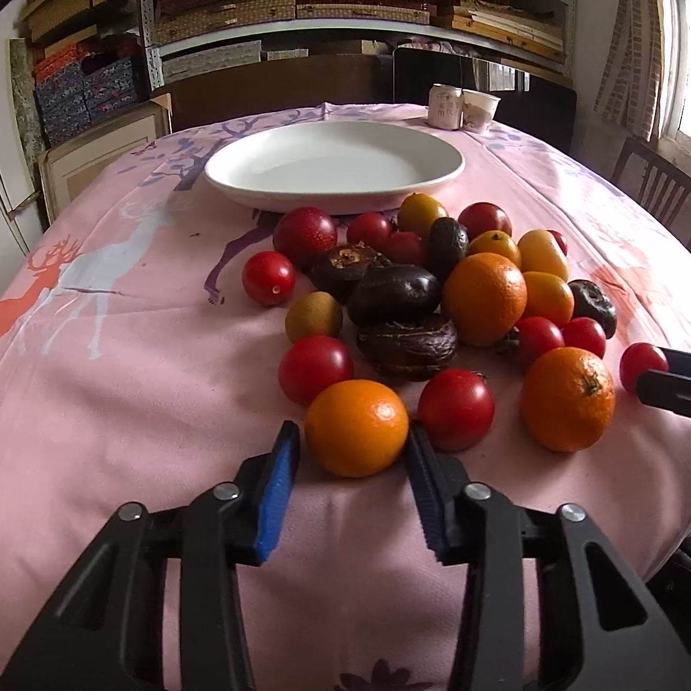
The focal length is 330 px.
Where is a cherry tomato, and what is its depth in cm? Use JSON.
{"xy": [315, 363], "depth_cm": 12.9}
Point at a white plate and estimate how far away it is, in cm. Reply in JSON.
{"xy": [338, 166], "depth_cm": 31.5}
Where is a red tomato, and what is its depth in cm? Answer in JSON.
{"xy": [456, 404], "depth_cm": 11.3}
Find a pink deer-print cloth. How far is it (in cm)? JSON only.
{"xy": [108, 387], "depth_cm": 14.0}
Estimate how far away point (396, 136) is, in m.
0.343
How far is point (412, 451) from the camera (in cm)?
10.3
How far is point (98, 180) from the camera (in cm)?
38.5
